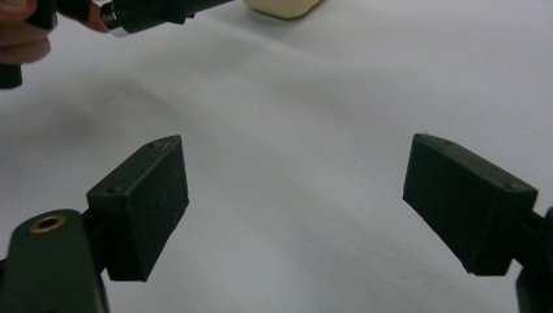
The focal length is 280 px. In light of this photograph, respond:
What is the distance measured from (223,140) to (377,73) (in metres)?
0.136

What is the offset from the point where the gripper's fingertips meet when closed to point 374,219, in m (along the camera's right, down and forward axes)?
(0.048, 0.030, 0.050)

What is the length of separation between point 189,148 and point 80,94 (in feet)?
0.491

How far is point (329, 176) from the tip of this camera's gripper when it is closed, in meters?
0.076

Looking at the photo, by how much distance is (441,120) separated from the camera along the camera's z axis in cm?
19.5

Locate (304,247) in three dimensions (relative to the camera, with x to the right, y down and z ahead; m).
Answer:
(0.016, 0.051, 0.160)

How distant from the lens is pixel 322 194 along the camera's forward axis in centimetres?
17.7

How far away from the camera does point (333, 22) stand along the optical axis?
0.283 m

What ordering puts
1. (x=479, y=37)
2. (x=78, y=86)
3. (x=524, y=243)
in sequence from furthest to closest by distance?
(x=78, y=86), (x=479, y=37), (x=524, y=243)

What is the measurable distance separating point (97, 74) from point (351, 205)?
0.284 m

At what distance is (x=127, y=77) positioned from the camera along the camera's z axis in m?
0.280

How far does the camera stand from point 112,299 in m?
0.160

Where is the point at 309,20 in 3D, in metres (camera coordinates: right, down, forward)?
(0.035, -0.140, 0.291)

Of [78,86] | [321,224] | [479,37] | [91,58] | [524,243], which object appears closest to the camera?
[524,243]

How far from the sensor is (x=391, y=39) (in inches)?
10.02

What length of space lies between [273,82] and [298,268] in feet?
0.504

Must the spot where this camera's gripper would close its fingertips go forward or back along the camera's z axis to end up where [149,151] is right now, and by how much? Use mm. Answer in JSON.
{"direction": "back", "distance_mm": 25}

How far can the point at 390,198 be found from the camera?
0.551 feet

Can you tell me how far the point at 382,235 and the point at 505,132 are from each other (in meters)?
0.110

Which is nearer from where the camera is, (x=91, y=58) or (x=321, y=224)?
(x=321, y=224)

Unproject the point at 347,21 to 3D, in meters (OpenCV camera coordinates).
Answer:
(0.071, -0.134, 0.280)

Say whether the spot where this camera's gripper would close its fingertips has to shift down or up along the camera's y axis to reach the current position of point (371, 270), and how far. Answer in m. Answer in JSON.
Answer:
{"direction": "down", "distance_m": 0.053}

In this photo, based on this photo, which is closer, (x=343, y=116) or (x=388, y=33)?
(x=343, y=116)

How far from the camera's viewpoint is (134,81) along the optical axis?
0.275m

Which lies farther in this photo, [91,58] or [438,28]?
[91,58]

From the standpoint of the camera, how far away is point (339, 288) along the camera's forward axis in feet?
0.475

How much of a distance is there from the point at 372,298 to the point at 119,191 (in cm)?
12.8
